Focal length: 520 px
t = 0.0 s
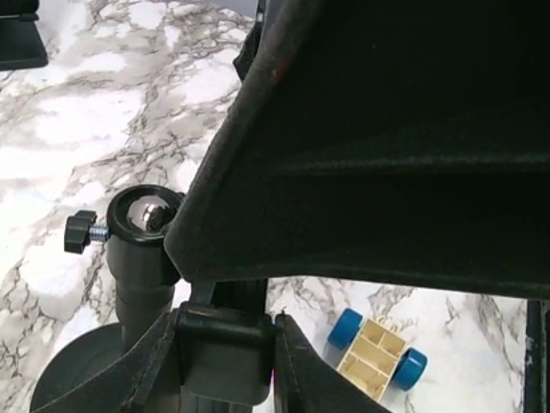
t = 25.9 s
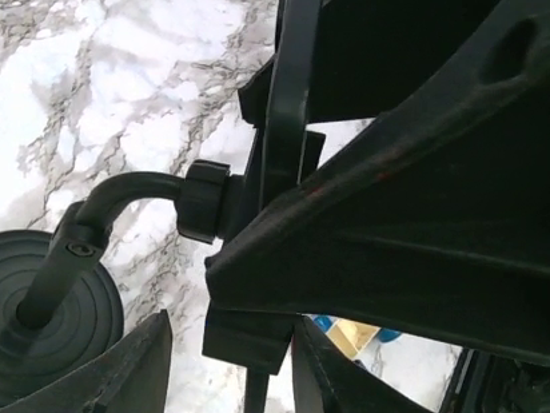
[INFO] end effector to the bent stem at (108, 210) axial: 49 mm.
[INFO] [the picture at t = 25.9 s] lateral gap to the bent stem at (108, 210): Left: 43 mm.
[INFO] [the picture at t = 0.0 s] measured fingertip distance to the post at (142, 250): 37 mm.
